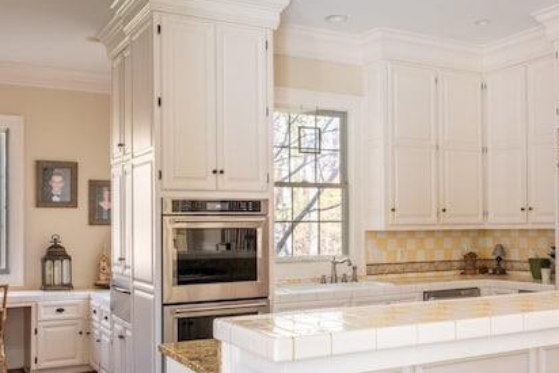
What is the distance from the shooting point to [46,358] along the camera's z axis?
5.83 metres

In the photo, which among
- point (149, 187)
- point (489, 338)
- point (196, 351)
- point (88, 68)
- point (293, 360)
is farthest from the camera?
point (88, 68)

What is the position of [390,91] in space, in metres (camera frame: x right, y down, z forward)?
(0.88, -0.76, 5.22)

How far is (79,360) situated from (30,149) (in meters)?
2.00

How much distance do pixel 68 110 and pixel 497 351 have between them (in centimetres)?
540

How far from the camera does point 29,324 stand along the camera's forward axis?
6.09m

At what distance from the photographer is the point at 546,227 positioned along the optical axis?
5.00m

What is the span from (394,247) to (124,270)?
7.43 ft

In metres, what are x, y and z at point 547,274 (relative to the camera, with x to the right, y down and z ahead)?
(2.08, 0.68, 4.95)

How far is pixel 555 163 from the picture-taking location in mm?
4836

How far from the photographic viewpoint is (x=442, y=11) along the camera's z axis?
462 cm

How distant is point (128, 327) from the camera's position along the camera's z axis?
4.59 meters

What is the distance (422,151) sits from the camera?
533 centimetres

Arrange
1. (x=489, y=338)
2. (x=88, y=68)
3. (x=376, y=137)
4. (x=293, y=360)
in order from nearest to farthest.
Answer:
(x=293, y=360) → (x=489, y=338) → (x=376, y=137) → (x=88, y=68)

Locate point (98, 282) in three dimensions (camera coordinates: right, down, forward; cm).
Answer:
(-171, 92, 633)

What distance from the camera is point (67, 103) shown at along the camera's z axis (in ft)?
21.3

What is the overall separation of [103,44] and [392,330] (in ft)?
13.9

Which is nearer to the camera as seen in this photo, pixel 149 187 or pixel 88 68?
pixel 149 187

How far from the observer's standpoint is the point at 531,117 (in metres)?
5.16

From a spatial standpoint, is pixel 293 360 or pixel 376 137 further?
pixel 376 137

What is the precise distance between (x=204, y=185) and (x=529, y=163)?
2.68 meters

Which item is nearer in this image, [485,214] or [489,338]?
[489,338]

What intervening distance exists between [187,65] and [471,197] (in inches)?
108
